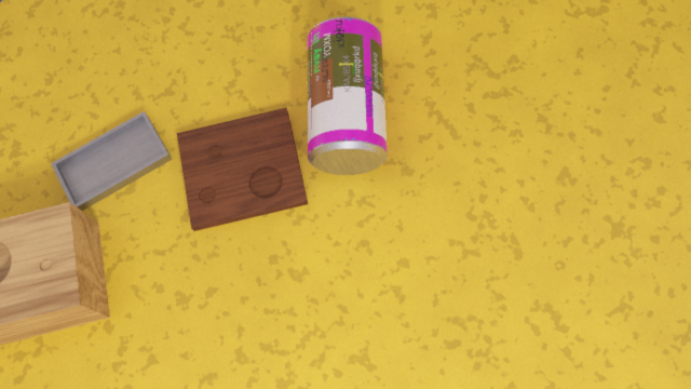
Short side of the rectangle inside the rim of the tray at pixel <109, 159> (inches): 1.7 inches
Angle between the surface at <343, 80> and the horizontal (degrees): 1°
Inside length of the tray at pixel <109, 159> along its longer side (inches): 3.4 inches
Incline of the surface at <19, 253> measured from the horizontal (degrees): 0°
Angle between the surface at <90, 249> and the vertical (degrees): 0°
